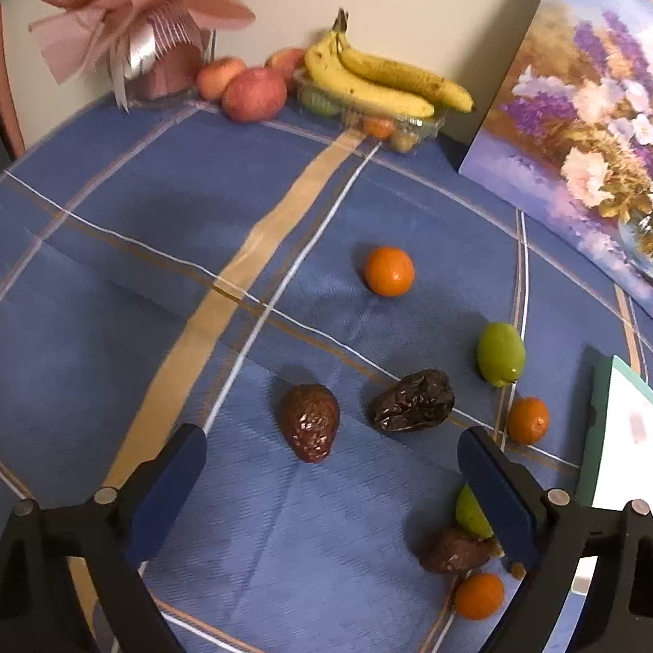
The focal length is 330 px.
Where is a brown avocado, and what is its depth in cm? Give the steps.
Pixel: (309, 422)
Edge pixels: (295, 454), (319, 384)
Span in the image = √((319 − 295)² + (454 − 384)²) = 74 px
Real span ≈ 4.2 cm
Distance = focal length × real span ÷ span in the image = 330 × 4.2 ÷ 74 = 18.7 cm
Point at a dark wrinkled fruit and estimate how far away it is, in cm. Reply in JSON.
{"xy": [412, 402], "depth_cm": 19.2}
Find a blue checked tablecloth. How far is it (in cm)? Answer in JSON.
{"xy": [83, 288], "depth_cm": 20.0}
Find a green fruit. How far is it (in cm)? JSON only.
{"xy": [501, 353], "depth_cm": 21.3}
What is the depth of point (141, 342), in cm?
19.5
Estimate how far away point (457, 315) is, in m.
0.25
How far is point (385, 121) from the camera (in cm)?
32.3
